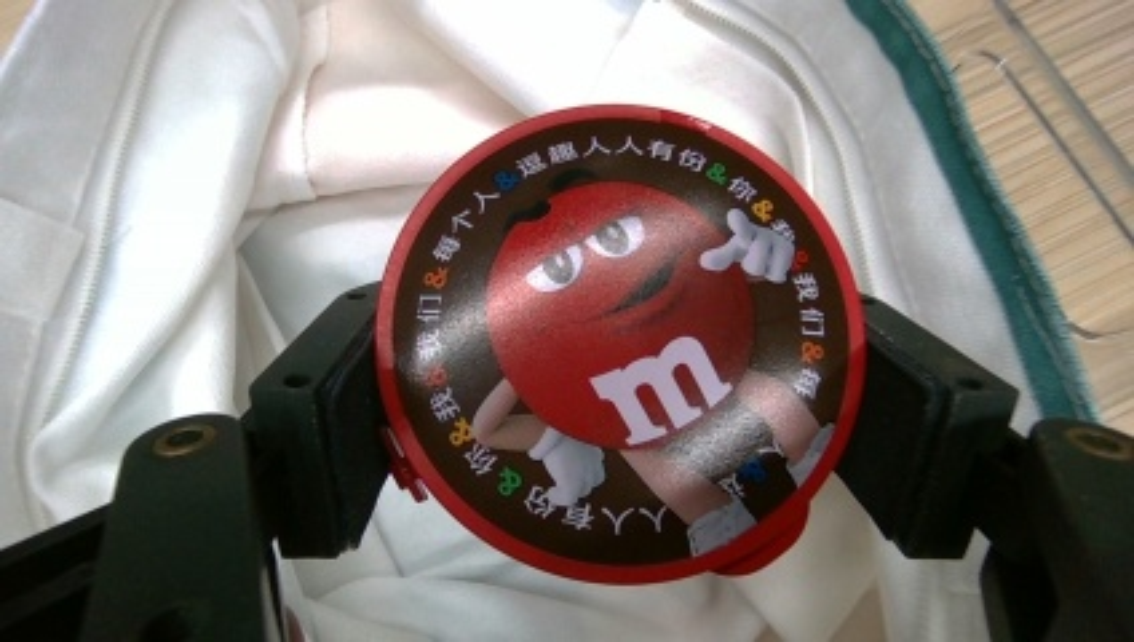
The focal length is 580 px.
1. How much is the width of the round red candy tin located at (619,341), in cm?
Around 7.0 centimeters
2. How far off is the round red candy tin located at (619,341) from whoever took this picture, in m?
Around 0.083 meters
